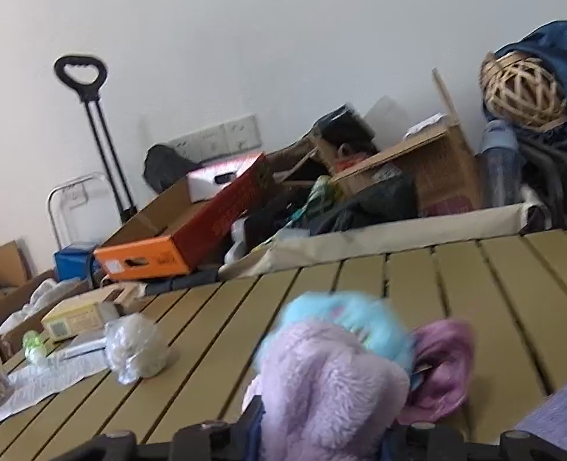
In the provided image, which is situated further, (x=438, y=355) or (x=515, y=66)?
(x=515, y=66)

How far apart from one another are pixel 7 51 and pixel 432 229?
1.50 metres

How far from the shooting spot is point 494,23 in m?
0.92

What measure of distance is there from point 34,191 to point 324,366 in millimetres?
1537

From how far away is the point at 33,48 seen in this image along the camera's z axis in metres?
1.21

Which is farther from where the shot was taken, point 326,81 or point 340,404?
point 326,81

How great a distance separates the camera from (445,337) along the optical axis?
231mm

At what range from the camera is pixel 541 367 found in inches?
10.22

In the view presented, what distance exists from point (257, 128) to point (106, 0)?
2.125 ft

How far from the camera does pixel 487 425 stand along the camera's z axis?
0.23 meters

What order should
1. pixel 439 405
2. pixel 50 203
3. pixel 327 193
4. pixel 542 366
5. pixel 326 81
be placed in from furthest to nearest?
pixel 50 203 > pixel 326 81 > pixel 327 193 > pixel 542 366 > pixel 439 405

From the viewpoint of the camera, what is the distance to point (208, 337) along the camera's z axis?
466 mm

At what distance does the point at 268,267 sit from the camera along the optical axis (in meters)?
0.64

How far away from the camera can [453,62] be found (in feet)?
3.19

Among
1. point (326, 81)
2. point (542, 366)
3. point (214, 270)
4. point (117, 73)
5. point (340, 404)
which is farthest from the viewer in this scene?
point (117, 73)

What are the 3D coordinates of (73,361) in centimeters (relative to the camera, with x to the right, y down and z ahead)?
(-27.8, 15.9, 50.3)

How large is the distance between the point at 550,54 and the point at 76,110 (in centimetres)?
130.6

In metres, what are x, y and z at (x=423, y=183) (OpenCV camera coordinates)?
(0.227, -0.081, 0.687)

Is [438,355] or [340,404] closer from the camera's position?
[340,404]

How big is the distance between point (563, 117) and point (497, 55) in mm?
212

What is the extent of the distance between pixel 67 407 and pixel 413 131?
0.81 metres

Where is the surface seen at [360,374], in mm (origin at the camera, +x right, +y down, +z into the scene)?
(18, 34, 100)

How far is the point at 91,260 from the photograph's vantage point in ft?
2.69
